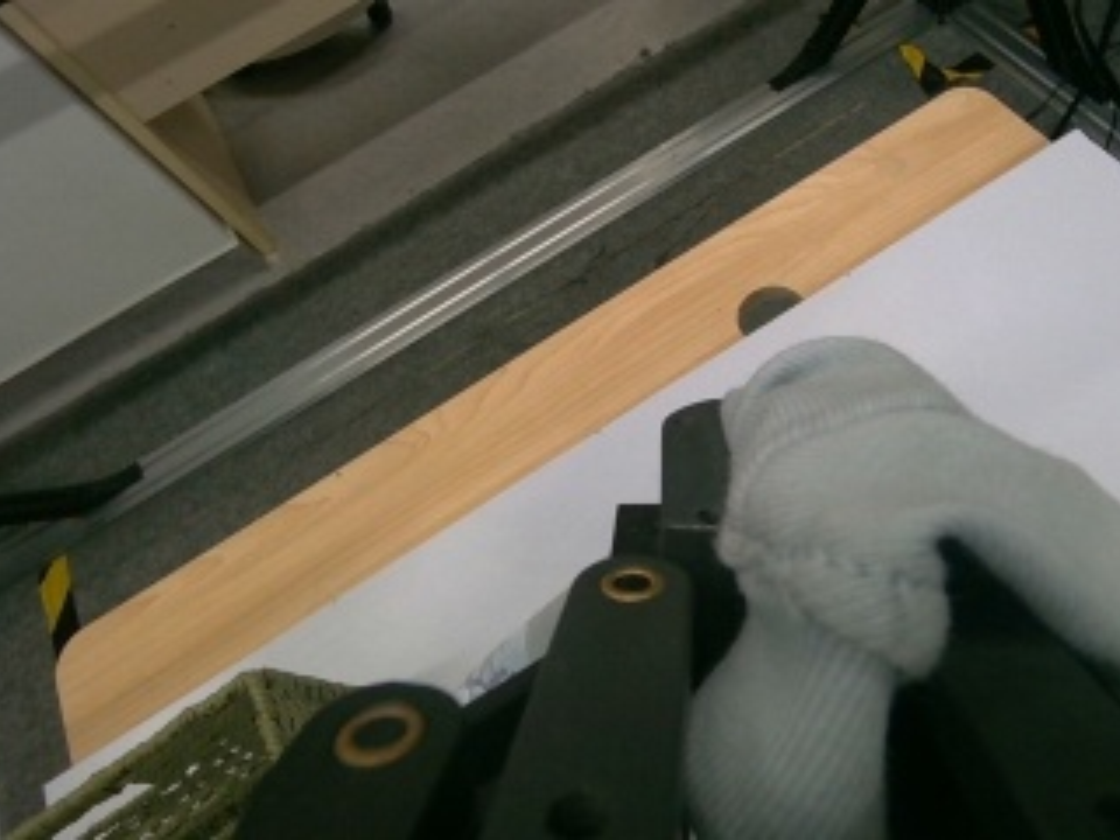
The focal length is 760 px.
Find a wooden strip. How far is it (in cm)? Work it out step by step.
Pixel: (365, 516)
Opposite edges: (64, 705), (1010, 112)
Span in pixels = √((1010 − 64)² + (705 − 112)²) = 1116 px
Real span ≈ 79.0 cm
Distance = focal length × real span ÷ span in pixels = 760 × 79.0 ÷ 1116 = 53.8 cm
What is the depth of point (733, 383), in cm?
49.5
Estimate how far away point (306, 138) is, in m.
1.51
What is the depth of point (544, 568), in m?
0.47
